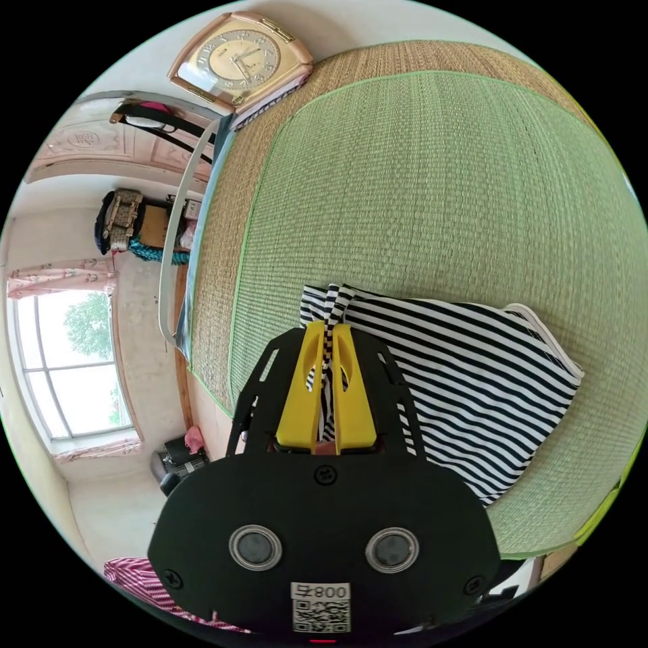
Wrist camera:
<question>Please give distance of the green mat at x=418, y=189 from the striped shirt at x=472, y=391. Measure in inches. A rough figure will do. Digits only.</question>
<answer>8</answer>
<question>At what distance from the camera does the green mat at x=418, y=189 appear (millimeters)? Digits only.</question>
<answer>145</answer>
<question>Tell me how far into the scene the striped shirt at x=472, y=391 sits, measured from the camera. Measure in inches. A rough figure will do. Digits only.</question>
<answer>5</answer>
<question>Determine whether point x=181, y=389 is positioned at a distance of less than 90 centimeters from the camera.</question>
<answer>No.</answer>
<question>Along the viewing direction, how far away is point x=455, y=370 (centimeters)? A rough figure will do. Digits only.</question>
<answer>14</answer>
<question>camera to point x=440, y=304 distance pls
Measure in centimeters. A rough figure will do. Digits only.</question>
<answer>14</answer>
